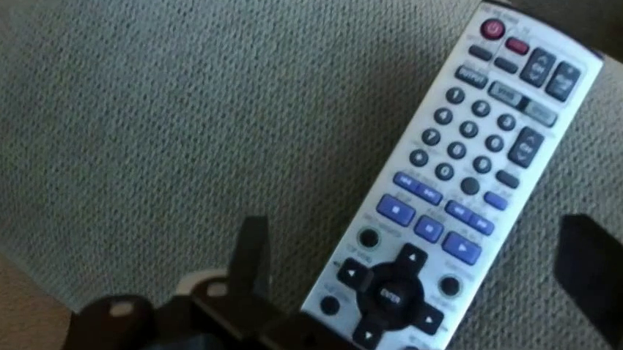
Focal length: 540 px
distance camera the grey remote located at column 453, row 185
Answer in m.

About 0.203 meters

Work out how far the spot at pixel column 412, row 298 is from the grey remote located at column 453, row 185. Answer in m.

About 0.045 meters

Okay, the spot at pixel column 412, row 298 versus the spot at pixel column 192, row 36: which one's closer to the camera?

The spot at pixel column 412, row 298

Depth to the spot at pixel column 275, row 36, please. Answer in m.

About 0.236 meters

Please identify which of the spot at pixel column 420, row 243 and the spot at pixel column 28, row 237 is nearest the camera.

The spot at pixel column 420, row 243

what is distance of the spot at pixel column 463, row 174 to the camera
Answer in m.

About 0.202 meters

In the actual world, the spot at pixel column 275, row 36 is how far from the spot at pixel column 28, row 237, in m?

About 0.149 meters

